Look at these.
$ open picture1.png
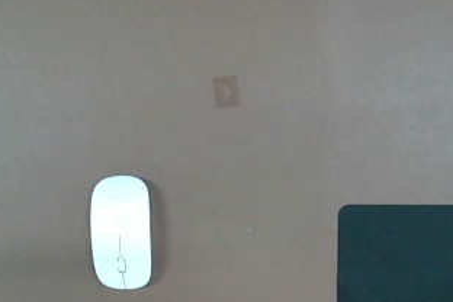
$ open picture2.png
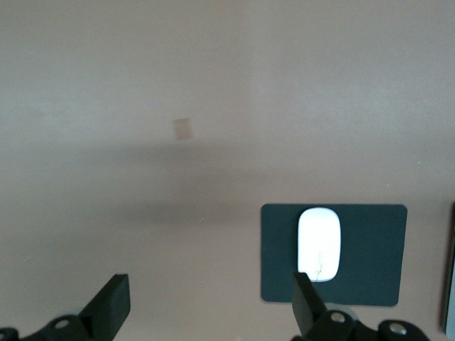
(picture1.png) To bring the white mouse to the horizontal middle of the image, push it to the right.
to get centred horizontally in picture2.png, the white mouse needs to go left.
